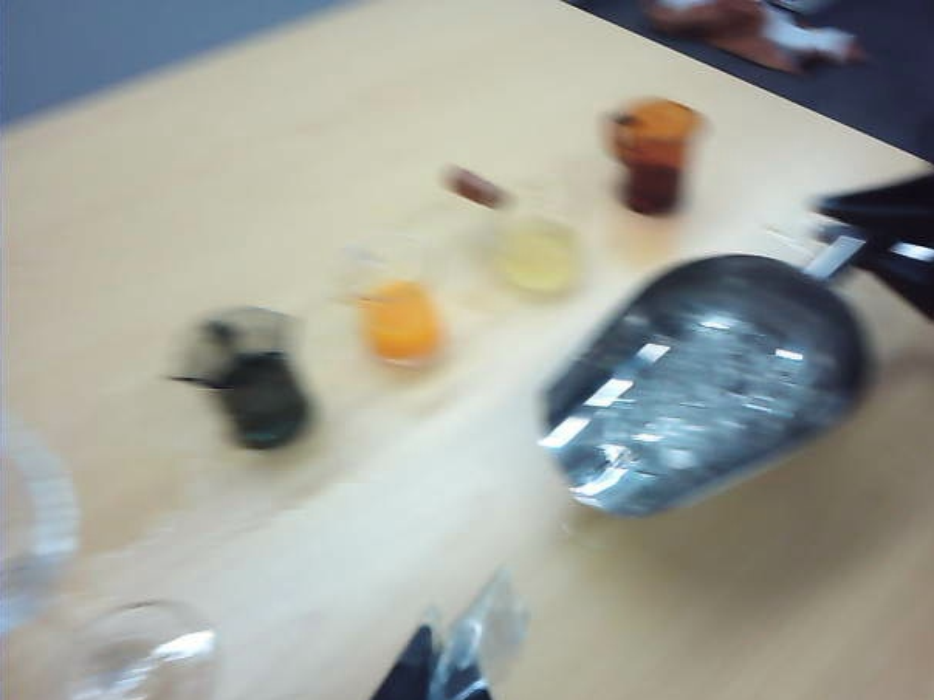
1. How far in front of the end effector tip, along its axis, is the point at <697, 386>? Roughly is fine. Don't use digits.
Twenty-three centimetres.
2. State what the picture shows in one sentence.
A robot gripper holds a metal scoop of clear, shiny pieces over a wooden table with several small coloured vessels on it.
3. Checking alignment with the point at <697, 386>: does the arm go left or right?
Right.
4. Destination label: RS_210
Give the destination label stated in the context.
RS_210
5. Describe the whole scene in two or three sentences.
A blurry view shows a light wooden table holding a row of small vessels with dark, orange, pale yellow and reddish-brown contents. On the right, a black gripper holds a shiny metal scoop filled with clear, glinting pieces. Part of another gripper shows at the bottom edge, near clear round objects at the lower left.
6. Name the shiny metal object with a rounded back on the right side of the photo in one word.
Scoop
